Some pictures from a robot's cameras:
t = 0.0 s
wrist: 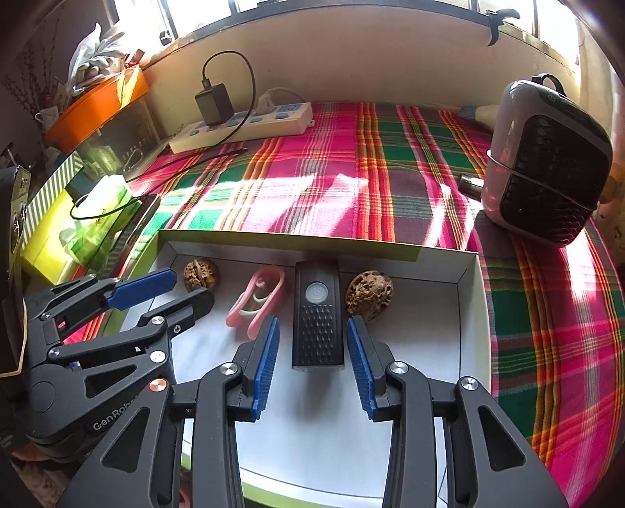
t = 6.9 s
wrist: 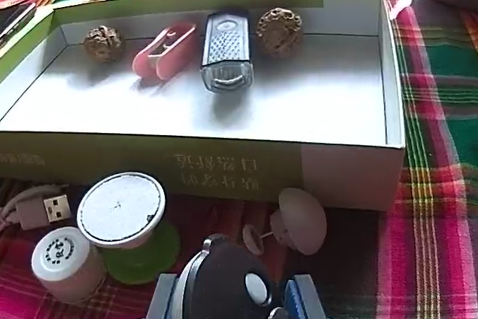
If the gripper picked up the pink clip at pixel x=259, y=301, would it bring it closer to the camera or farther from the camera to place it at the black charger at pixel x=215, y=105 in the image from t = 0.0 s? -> Farther.
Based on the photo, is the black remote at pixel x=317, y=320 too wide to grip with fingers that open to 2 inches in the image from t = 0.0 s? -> No.
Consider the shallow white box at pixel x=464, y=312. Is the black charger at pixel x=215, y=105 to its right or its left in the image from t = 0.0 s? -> Left.
